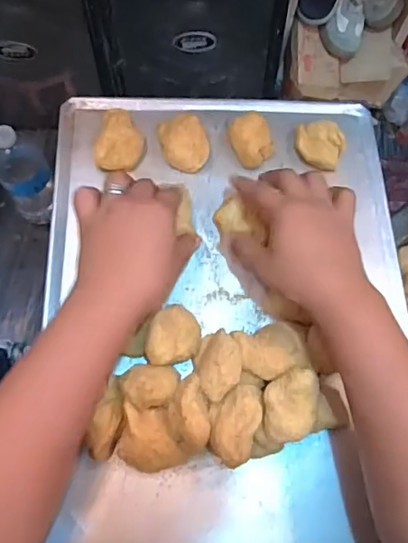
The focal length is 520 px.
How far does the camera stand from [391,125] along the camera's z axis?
40.66 inches

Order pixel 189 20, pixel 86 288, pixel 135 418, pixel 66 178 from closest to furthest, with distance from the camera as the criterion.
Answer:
pixel 86 288, pixel 135 418, pixel 66 178, pixel 189 20

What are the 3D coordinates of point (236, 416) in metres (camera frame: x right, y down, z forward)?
(0.025, 0.105, 0.403)

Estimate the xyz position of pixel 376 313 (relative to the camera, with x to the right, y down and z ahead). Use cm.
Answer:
(13.1, 3.0, 39.5)

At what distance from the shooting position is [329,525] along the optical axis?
0.44 metres

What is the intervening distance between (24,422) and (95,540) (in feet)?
0.43

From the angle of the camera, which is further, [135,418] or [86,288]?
[135,418]

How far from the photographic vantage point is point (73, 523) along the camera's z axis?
427 mm

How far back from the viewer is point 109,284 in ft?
1.23

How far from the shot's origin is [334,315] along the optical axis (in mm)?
397

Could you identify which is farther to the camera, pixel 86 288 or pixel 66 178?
pixel 66 178

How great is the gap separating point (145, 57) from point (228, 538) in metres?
0.69

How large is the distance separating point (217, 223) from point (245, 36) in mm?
460

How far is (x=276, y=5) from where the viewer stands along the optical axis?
736mm

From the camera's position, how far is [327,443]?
0.45 m

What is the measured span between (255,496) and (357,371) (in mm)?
135

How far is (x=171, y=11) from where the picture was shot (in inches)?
29.98

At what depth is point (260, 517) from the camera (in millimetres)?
435

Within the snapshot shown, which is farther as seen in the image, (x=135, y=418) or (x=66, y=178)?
(x=66, y=178)

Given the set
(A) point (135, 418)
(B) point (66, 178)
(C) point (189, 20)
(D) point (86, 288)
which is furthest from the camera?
(C) point (189, 20)

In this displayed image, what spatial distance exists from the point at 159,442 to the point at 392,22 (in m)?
0.80

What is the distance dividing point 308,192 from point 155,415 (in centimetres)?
21.5

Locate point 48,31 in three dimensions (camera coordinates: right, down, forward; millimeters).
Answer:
(-243, -376, 783)
